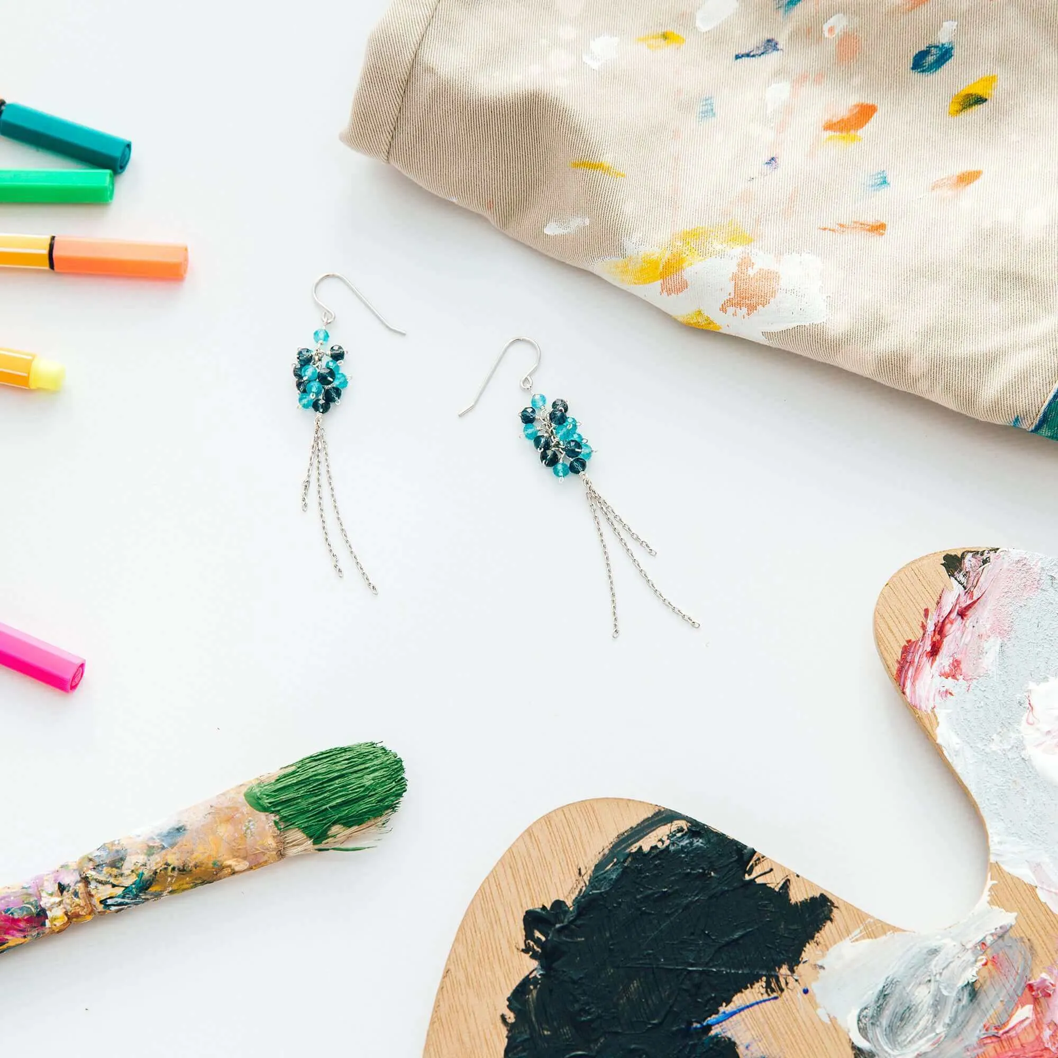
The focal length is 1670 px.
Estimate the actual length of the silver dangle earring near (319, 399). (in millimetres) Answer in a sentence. Tip to tip, the silver dangle earring near (319, 399) measures about 77 millimeters.
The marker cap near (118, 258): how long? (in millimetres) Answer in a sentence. The physical length of the marker cap near (118, 258) comes to roughly 35 millimeters.
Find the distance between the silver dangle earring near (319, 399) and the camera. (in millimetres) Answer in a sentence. The depth of the silver dangle earring near (319, 399) is 427 millimeters.
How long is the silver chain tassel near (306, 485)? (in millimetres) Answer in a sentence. The overall length of the silver chain tassel near (306, 485) works out to 49 millimeters.
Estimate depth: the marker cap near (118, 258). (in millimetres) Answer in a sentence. The camera sees the marker cap near (118, 258) at a depth of 431 millimeters.
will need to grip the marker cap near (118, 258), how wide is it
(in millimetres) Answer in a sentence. The marker cap near (118, 258) measures 9 millimeters across.
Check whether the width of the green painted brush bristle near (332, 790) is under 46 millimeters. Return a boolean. true
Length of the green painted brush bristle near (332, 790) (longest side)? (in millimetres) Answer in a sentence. The longest visible dimension of the green painted brush bristle near (332, 790) is 37 millimeters.
